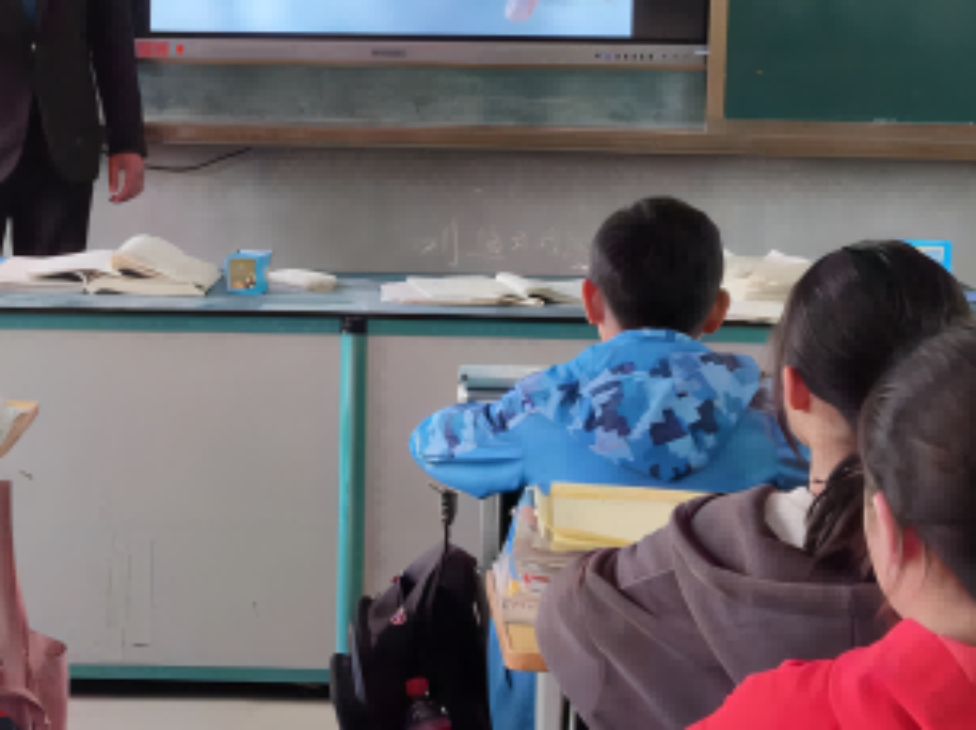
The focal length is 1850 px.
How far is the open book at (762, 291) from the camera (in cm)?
317.0
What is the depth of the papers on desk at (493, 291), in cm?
324.2
